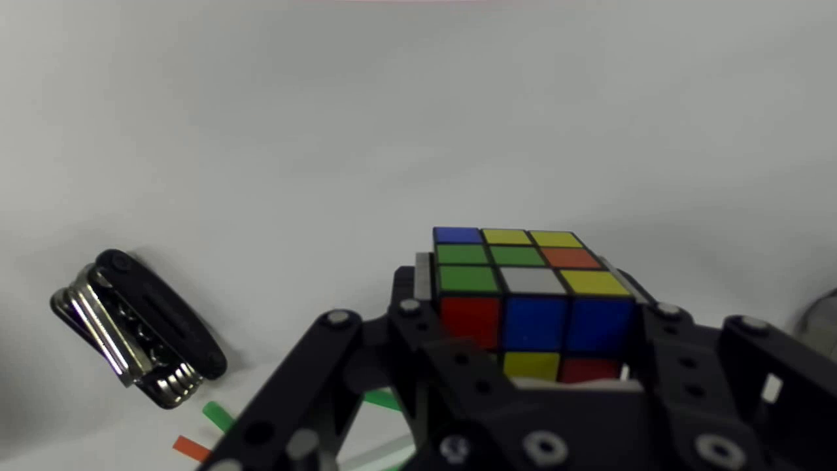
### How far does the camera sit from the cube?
0.130 m.

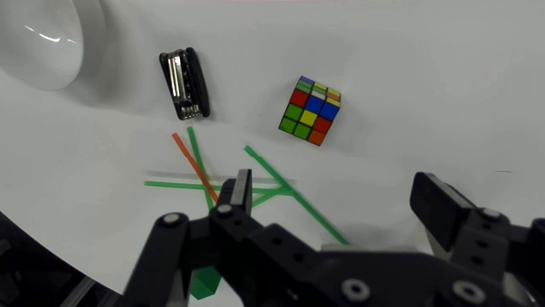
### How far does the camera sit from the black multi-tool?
0.366 m.

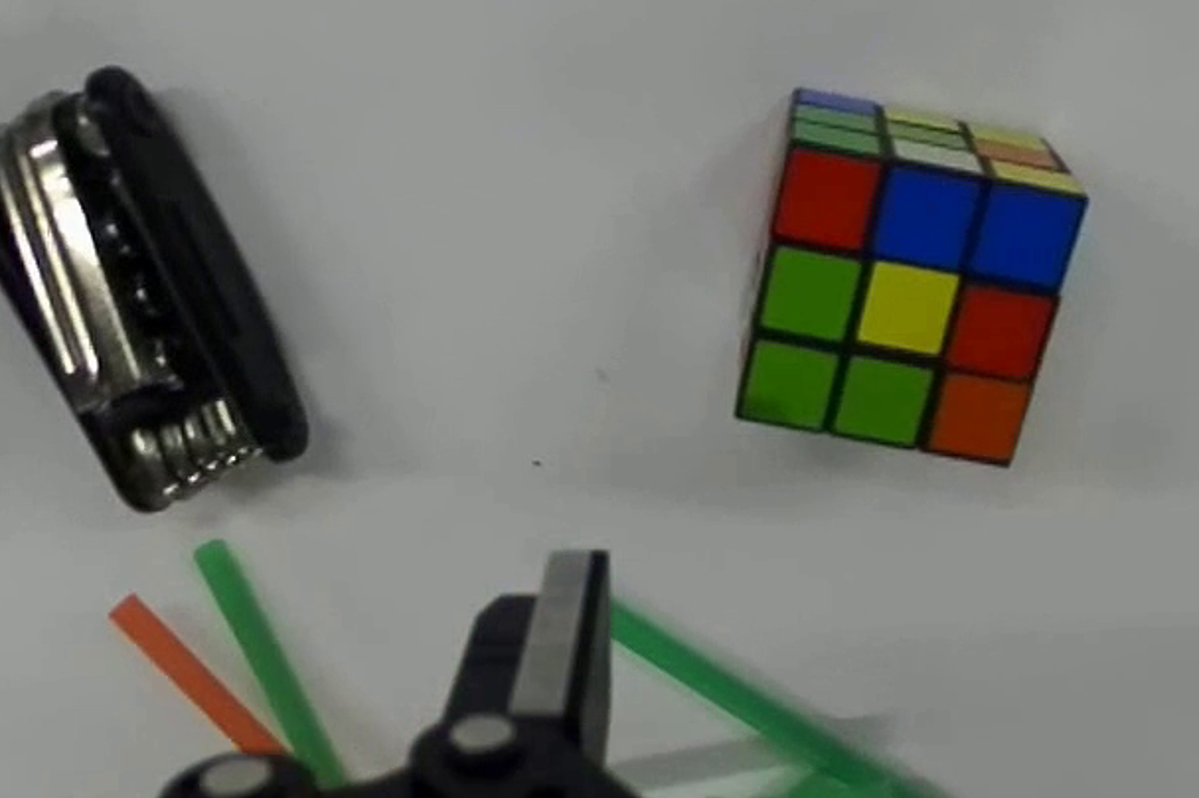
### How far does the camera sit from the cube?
0.242 m.

